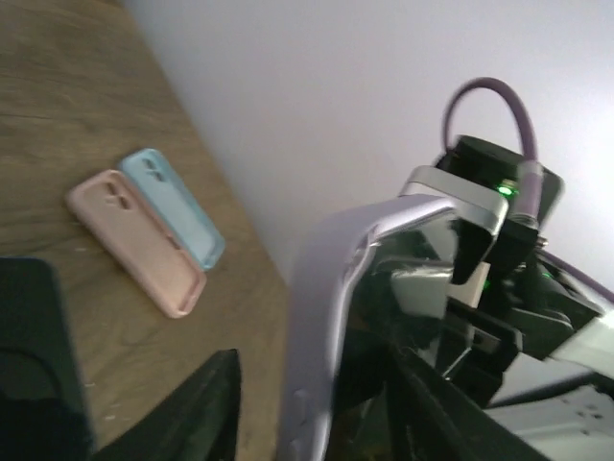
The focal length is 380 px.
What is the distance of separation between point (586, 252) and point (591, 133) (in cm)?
19.3

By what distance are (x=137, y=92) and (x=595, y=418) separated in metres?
0.663

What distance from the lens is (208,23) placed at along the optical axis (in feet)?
2.107

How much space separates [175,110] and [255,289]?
1.003 ft

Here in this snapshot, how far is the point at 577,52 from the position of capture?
0.564m

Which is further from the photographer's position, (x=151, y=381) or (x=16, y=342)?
(x=151, y=381)

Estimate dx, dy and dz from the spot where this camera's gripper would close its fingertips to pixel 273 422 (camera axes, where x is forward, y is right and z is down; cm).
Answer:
(34.8, -4.4, 18.8)

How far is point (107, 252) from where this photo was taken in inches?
13.08

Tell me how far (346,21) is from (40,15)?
0.424 m

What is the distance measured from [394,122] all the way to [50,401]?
58.7 cm

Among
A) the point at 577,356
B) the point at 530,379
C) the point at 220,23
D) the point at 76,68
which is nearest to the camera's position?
the point at 577,356

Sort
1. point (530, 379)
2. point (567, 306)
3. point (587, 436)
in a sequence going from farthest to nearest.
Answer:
point (530, 379) → point (587, 436) → point (567, 306)

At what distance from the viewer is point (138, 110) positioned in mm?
489

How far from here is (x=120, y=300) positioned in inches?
12.64

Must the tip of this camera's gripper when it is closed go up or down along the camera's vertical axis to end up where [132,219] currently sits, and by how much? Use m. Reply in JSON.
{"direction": "up", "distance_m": 0.049}

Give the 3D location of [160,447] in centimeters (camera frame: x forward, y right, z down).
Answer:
(5.3, -2.2, 3.1)

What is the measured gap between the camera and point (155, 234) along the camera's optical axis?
0.399m

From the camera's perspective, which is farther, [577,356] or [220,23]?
[220,23]

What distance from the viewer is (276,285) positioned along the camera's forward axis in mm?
631

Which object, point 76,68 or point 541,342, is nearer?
point 541,342

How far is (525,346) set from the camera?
263 millimetres

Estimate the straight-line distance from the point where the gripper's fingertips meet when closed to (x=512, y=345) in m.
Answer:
0.137

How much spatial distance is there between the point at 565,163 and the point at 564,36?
0.626 ft

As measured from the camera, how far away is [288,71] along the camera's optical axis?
64.2 centimetres

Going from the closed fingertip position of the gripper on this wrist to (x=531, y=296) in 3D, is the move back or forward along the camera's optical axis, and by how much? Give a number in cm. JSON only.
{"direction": "forward", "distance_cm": 16.3}

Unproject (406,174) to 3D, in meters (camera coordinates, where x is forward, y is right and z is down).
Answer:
(0.654, 0.166, -0.103)

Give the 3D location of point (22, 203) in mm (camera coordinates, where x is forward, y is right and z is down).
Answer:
(278, -216, -23)
